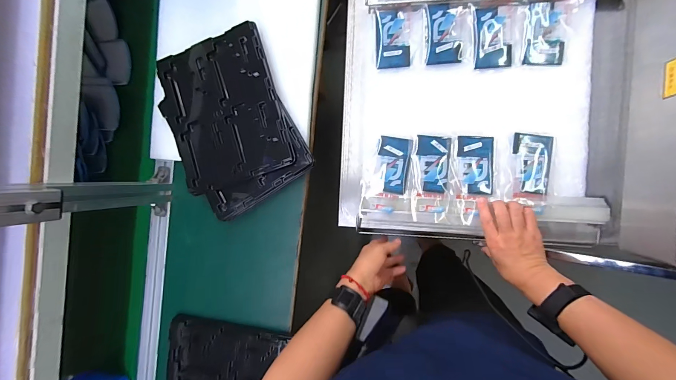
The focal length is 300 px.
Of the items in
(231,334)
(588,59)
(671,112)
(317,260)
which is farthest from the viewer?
(317,260)

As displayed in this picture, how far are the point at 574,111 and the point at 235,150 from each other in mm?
599

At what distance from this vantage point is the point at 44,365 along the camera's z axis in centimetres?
46.9

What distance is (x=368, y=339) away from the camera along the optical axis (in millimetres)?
446

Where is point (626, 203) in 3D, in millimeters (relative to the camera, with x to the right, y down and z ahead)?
(450, 21, 469)

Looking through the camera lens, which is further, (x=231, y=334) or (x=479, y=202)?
(x=231, y=334)

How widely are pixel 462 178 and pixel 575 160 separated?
0.614 feet

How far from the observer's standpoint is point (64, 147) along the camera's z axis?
456mm

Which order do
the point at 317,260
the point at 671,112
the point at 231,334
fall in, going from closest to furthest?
the point at 671,112
the point at 231,334
the point at 317,260

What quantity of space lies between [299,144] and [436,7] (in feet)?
1.120

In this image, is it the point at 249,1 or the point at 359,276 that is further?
the point at 249,1

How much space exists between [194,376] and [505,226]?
668 mm

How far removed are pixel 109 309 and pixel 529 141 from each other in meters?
1.016

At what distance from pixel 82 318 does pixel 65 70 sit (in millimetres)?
552

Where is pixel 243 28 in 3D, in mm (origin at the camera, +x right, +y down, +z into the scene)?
(-174, -296, 553)

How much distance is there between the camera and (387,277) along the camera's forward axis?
0.574 m

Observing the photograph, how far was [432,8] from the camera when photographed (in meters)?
0.534

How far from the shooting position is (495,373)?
280mm

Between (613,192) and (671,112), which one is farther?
(613,192)

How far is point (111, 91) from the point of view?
638 millimetres

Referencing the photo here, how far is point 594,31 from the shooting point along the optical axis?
0.515 metres

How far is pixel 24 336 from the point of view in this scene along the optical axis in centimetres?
43.6

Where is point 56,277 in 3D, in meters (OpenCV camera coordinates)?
(-0.442, 0.137, 0.472)
